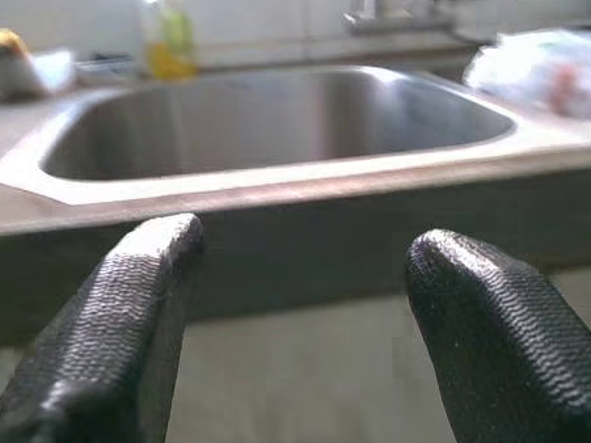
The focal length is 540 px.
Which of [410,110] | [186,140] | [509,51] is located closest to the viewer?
[509,51]

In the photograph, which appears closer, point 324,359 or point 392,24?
point 324,359

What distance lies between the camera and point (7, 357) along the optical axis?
0.357m

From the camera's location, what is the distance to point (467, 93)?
0.593 metres

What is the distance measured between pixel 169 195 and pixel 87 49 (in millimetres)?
557

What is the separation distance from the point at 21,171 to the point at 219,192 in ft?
0.606

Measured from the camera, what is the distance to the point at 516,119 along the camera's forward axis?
0.496 meters

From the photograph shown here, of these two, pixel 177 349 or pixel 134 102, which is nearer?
pixel 177 349

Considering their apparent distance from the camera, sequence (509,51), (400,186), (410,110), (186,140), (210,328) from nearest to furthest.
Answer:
(400,186), (210,328), (509,51), (410,110), (186,140)

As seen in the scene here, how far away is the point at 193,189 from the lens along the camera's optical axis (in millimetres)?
356

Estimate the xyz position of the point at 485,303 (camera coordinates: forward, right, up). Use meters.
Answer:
(0.076, 0.026, -0.011)

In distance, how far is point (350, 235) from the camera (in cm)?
33.8

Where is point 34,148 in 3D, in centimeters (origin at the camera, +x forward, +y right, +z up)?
(47.2, -23.9, 6.6)

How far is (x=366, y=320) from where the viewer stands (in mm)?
391

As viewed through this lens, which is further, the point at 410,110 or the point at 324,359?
the point at 410,110

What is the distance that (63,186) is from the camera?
37.4cm

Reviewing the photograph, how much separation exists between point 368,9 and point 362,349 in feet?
1.690

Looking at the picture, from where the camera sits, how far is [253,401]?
412 mm

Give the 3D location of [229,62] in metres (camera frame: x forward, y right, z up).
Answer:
(0.830, -0.105, 0.252)

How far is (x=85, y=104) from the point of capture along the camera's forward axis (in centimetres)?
64.7

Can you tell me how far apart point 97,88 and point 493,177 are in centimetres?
58.0

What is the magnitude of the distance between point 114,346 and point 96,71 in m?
0.745

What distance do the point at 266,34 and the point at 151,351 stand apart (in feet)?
2.687
